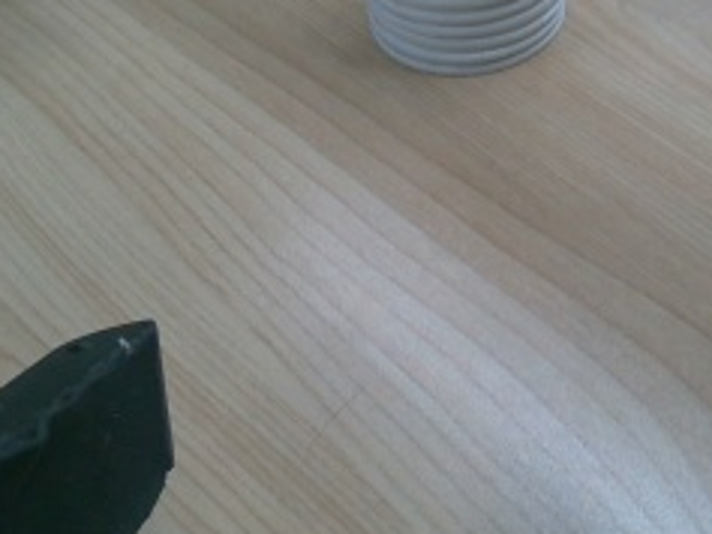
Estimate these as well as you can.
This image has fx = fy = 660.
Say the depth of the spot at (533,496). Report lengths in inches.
About 5.6 inches
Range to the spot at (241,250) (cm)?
About 19.8 centimetres
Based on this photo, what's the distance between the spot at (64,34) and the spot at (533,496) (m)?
About 0.254 metres
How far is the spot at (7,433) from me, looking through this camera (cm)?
About 6.5 centimetres
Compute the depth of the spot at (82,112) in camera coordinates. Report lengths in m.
About 0.249 metres
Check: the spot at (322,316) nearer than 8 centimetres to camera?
No
